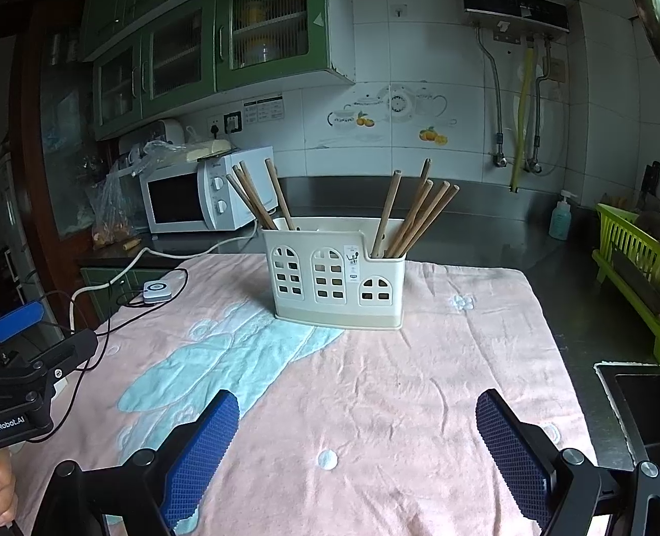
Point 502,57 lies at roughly 79.2cm from the camera.
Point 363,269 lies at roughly 40.2cm from the camera.
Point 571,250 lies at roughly 72.5cm from the camera.
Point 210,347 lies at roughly 41.9cm from the camera.
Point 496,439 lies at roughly 8.1cm from the camera.
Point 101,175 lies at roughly 119.2cm from the camera.
